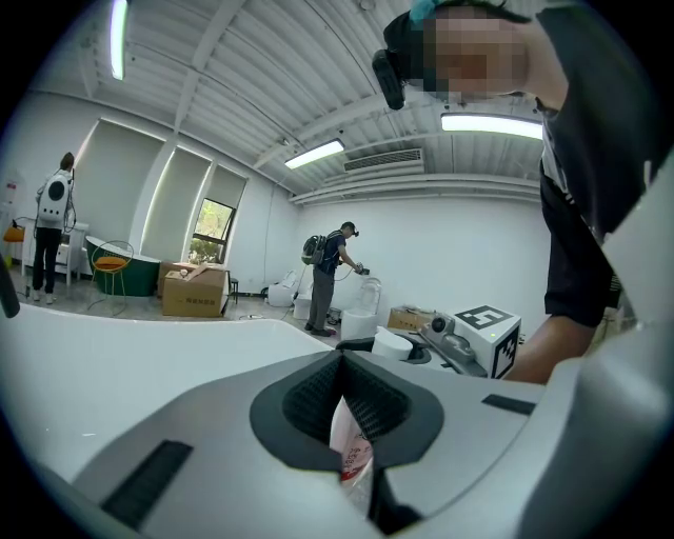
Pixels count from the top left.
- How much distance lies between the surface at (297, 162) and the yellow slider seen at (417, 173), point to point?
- Not found.
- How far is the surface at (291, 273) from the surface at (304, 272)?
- Approximately 0.35 m.
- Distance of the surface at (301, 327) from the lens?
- Approximately 2.39 m.
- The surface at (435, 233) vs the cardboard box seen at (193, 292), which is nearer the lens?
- The cardboard box seen at (193, 292).
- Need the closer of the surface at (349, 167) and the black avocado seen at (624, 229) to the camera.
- Not in the image.
